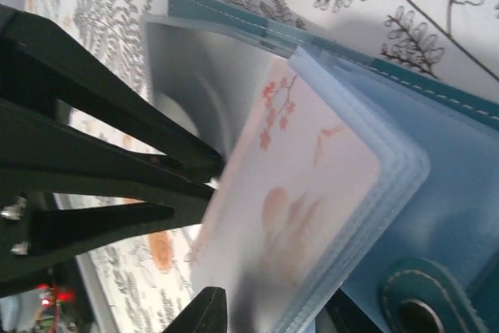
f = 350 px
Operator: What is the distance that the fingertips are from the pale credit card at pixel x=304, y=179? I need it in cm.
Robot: 3.8 centimetres
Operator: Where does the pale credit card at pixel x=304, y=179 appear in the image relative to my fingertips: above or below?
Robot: above
